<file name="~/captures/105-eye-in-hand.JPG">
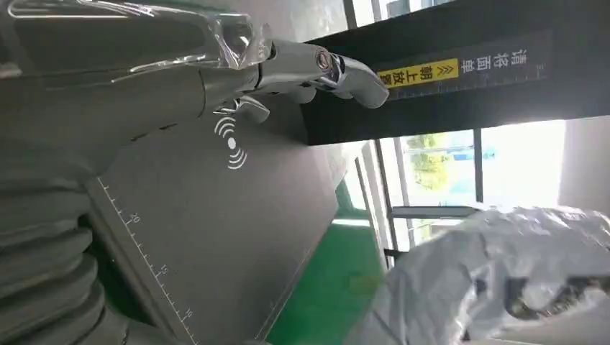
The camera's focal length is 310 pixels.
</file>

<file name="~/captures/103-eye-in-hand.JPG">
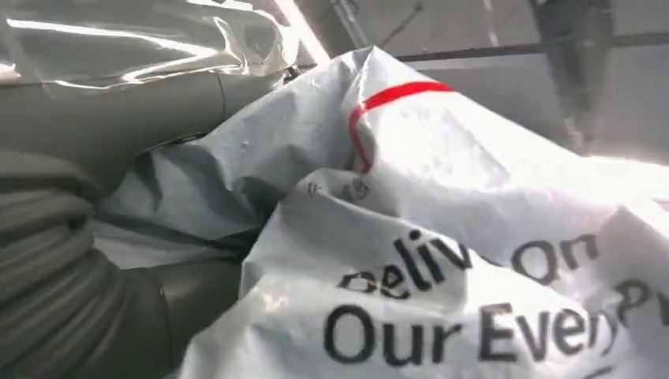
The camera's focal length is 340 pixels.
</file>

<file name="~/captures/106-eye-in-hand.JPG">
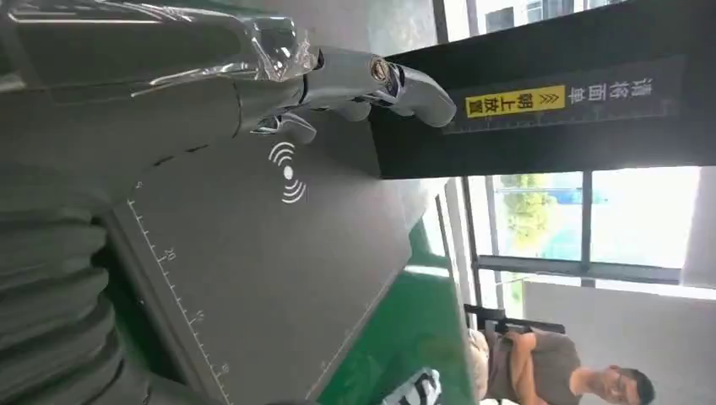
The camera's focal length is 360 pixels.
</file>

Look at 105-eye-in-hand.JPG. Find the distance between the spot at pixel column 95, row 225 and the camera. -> about 21.3 centimeters
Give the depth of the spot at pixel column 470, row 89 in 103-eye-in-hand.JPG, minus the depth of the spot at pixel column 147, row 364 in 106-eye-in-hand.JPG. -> 236.2 centimeters
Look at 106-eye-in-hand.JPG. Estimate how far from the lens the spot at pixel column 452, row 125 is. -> about 41.3 centimeters
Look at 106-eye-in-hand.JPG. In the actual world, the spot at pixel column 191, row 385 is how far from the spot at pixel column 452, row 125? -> about 34.9 centimeters
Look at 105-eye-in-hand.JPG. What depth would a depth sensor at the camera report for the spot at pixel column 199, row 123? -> about 30.0 centimeters
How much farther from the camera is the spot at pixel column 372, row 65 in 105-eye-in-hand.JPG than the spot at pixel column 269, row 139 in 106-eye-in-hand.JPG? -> 7.7 centimeters
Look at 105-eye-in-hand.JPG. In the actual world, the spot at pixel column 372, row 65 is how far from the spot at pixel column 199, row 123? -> about 23.1 centimeters
